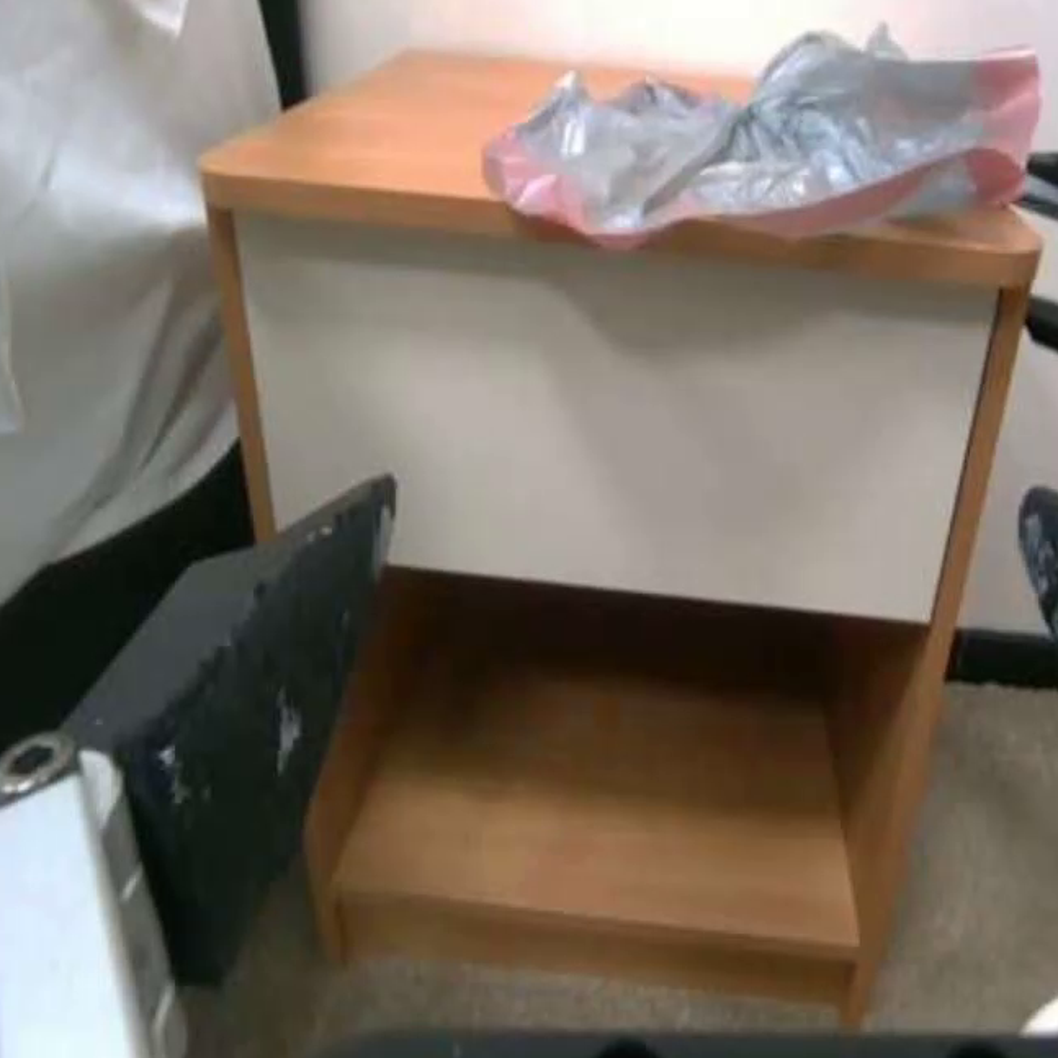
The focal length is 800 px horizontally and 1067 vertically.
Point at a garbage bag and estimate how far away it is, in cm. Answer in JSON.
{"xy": [851, 136], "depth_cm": 36.2}
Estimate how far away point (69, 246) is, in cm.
36.3
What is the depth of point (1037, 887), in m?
0.672
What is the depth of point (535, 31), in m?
0.634
